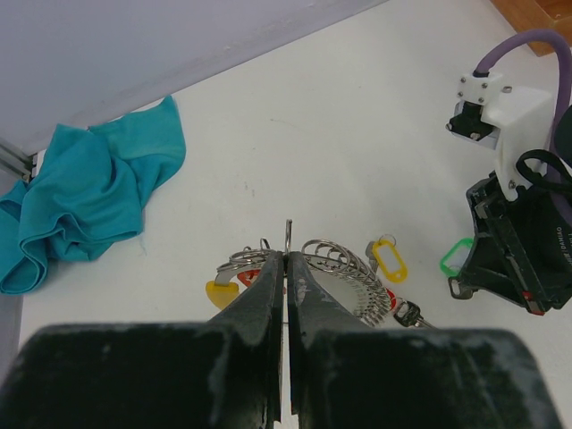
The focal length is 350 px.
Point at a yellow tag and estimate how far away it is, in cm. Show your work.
Position in the image: (396, 276)
Opposite edges: (378, 241), (401, 281)
Size in pixels = √((401 - 378)² + (281 - 241)²) = 46 px
Actual size ≈ 4.8 cm
Distance from the camera = focal length × actual size / size in pixels = 350 × 4.8 / 46 = 36.5 cm
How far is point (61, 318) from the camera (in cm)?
42.3
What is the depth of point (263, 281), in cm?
10.6
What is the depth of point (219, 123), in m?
0.517
